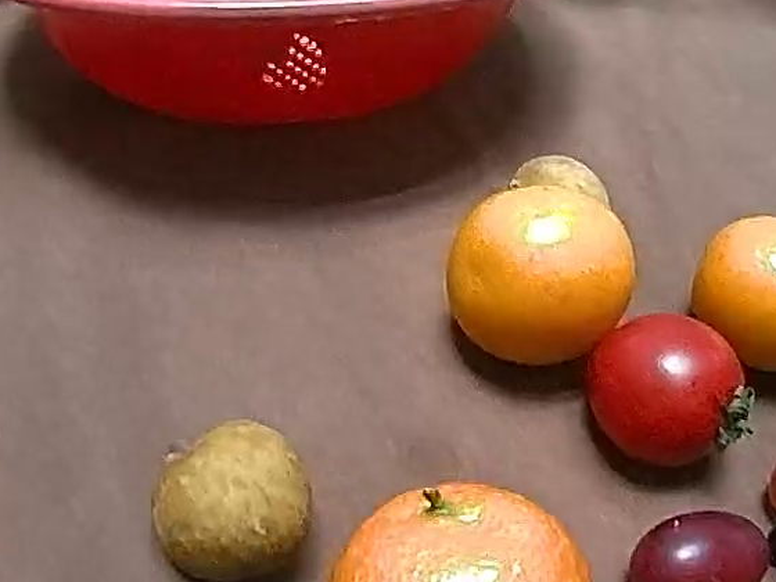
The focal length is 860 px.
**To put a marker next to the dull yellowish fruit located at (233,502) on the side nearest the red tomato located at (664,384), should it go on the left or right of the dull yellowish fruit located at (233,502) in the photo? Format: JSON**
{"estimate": "right"}

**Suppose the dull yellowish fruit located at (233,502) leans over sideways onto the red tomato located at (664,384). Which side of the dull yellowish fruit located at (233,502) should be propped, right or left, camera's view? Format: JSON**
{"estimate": "right"}

